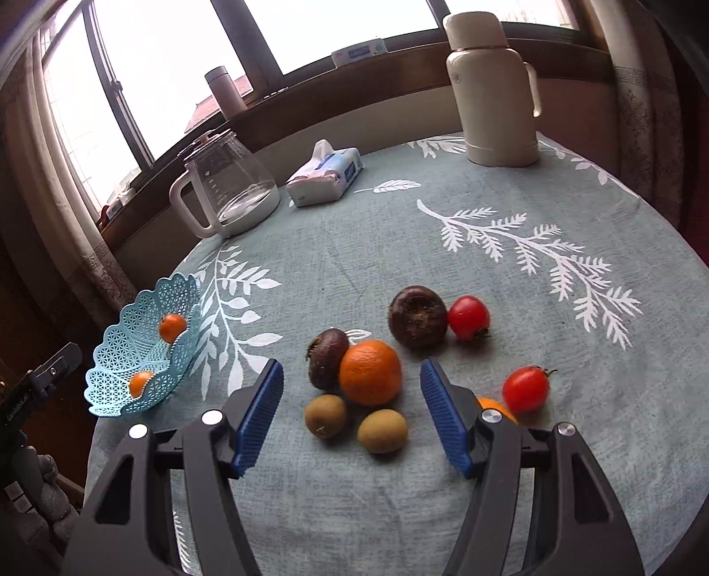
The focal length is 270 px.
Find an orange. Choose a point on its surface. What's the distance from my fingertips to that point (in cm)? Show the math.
Where the fingertips would meet: at (354, 367), depth: about 12.9 cm
Orange: at (370, 368), depth: about 14.7 cm
Forward = object depth - fingertip depth = 14.7 - 12.9 = 1.8 cm
Right of the fingertips: about 0.9 cm
Down from the fingertips: about 0.6 cm
Total distance = sqrt(forward^2 + right^2 + down^2) = sqrt(1.8^2 + 0.9^2 + 0.6^2) = 2.1 cm
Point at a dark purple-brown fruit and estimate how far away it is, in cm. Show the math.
Position in the image: (417, 310)
Edge pixels: (415, 285), (419, 347)
Span in pixels = sqrt((419 - 415)^2 + (347 - 285)^2) = 62 px
Real span: about 4.2 cm
Distance = focal length * real span / span in pixels = 270 * 4.2 / 62 = 18.3 cm
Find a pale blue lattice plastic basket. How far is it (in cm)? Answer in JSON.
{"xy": [131, 347], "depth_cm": 29.2}
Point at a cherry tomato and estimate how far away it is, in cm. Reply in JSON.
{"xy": [469, 317], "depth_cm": 15.9}
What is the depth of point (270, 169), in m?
0.634
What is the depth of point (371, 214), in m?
0.329
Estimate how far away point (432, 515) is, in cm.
9.7
